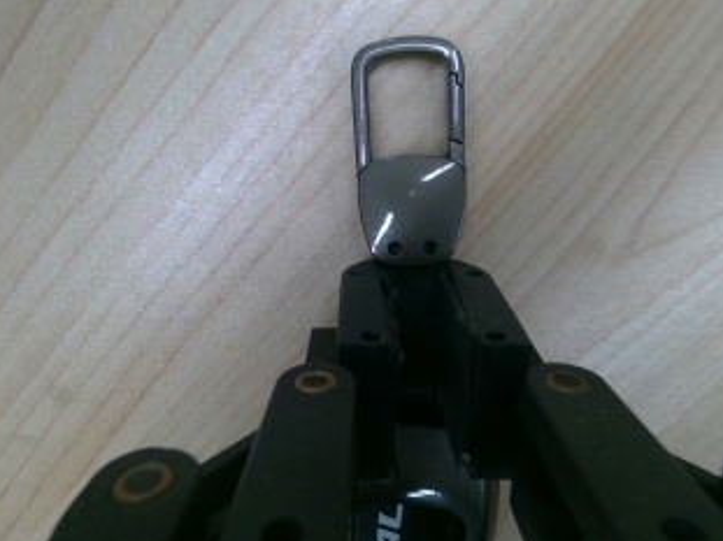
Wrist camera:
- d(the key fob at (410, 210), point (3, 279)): 0.095 metres
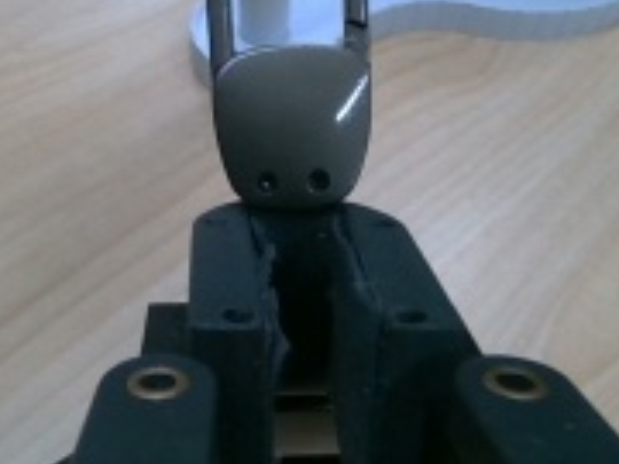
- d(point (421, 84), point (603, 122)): 0.070 metres
